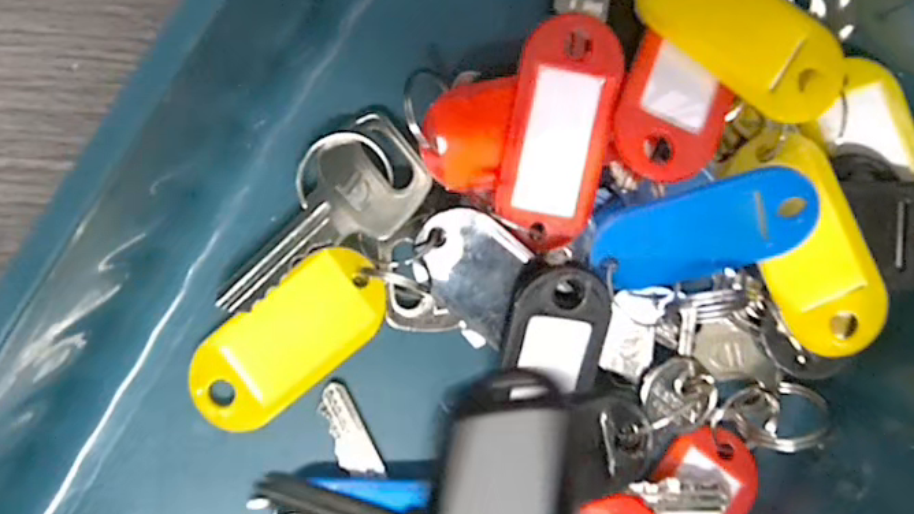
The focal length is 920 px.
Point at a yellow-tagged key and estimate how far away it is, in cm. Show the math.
Location: (277, 350)
Edges: (200, 409), (375, 272)
Apparent span = √((375 - 200)² + (409 - 272)²) = 222 px
True span ≈ 4.8 cm
Distance = focal length × true span / apparent span = 920 × 4.8 / 222 = 19.9 cm
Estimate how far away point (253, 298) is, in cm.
20.1
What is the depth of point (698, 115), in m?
0.194
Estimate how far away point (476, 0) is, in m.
0.204
